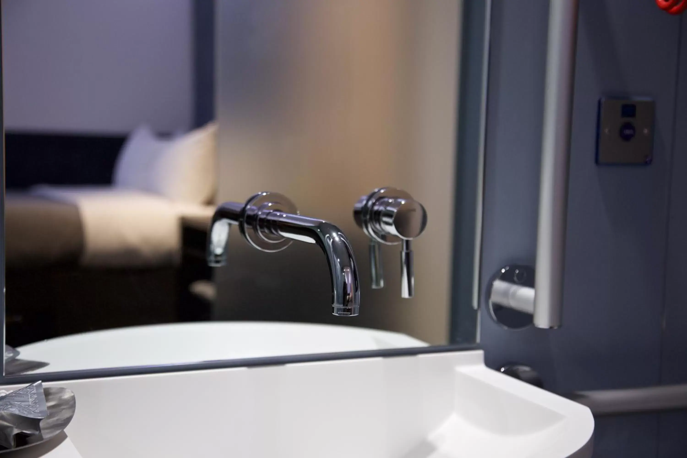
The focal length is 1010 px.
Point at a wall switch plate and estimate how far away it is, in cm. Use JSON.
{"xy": [625, 131], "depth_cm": 132.6}
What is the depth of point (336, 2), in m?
1.27
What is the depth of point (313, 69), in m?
1.27
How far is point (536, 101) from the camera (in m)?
1.30
